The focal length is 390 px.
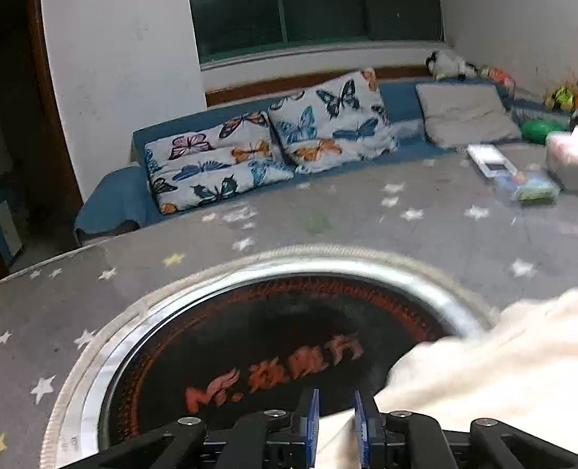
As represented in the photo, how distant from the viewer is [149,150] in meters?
1.796

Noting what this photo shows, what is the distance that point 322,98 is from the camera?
192.8cm

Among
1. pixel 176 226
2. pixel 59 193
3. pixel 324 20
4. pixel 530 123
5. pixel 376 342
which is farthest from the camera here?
pixel 59 193

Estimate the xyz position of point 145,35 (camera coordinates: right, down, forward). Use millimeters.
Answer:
(-763, -1063, 1767)

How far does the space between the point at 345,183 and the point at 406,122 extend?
1.801 m

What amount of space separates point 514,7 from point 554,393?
2.939 meters

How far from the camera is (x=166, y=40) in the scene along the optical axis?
5.970 feet

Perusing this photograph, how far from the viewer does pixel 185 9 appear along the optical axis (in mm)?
1788

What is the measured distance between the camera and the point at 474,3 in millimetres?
2423

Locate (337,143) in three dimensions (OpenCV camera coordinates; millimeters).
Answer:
(232, -459, 1913)

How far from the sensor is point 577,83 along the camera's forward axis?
176.4 centimetres

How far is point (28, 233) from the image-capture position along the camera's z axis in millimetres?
3085

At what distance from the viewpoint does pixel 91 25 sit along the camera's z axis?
1.648 metres

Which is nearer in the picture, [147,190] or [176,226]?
[176,226]

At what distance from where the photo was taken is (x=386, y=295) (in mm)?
282

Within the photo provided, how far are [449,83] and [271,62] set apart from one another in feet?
3.677

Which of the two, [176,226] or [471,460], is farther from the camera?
[176,226]

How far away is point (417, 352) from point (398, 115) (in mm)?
2132

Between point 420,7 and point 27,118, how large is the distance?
11.440 ft

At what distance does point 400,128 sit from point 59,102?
1.864 metres

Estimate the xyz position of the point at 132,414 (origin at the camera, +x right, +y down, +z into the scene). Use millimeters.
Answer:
(-101, 107, 213)

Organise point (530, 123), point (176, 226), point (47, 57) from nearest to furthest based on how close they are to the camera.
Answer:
1. point (176, 226)
2. point (47, 57)
3. point (530, 123)

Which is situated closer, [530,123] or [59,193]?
[530,123]
